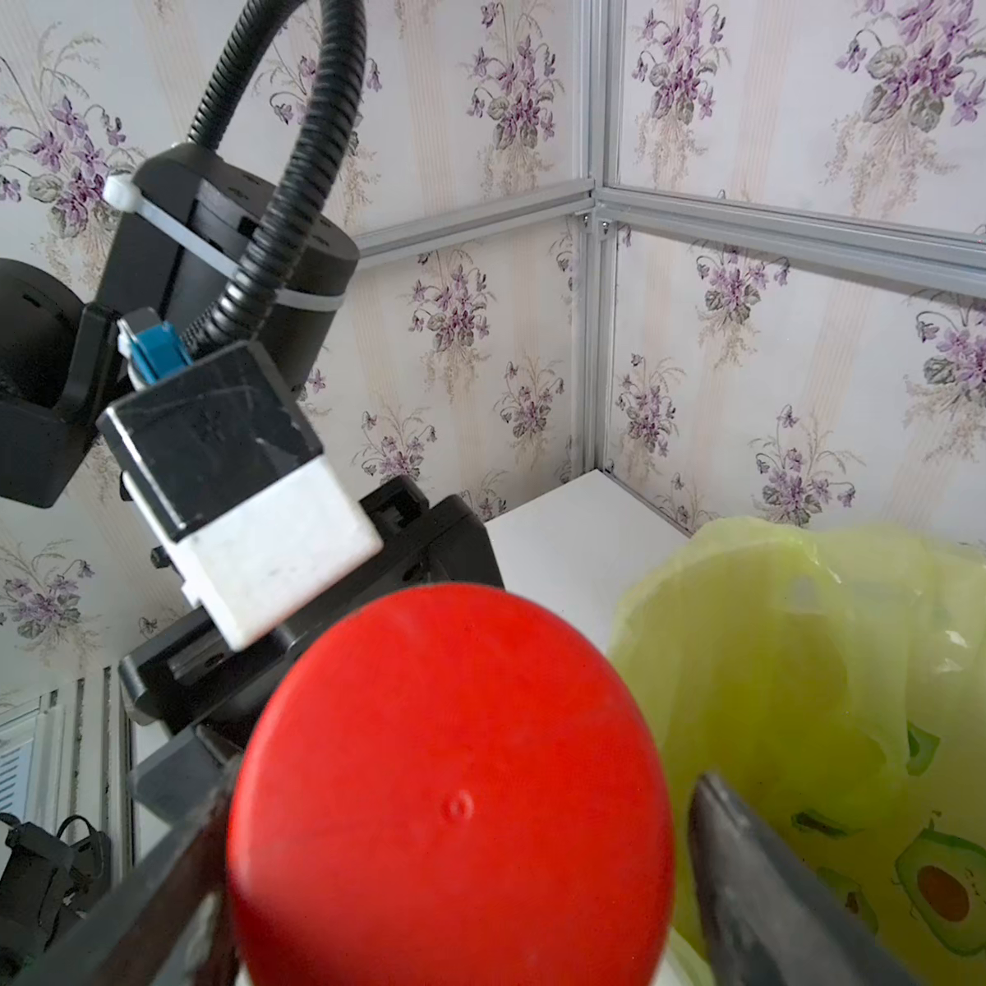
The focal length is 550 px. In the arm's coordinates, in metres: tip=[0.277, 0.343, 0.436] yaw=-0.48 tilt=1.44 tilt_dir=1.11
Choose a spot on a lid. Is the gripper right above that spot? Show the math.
Lid: at (449, 801)
Where the gripper would land: (470, 805)
Offset right in the picture ≈ 0.000 m
Offset up in the picture ≈ -0.010 m
Picture right, in the arm's axes = (cos(yaw), sin(yaw)) = (cos(-0.48), sin(-0.48)) = (0.887, -0.462)
Picture up, in the arm's axes = (-sin(yaw), cos(yaw)) = (0.462, 0.887)
Move = offset right × picture right + offset up × picture up = 0.000 × (0.887, -0.462) + (-0.010) × (0.462, 0.887) = (-0.005, -0.009) m
Goal = tip + move = (0.277, 0.343) + (-0.005, -0.009) = (0.272, 0.334) m
Distance to move = √((-0.005)² + (-0.009)²) = 0.010 m
Lined up (within 0.02 m)? 0.010 < 0.02, so yes
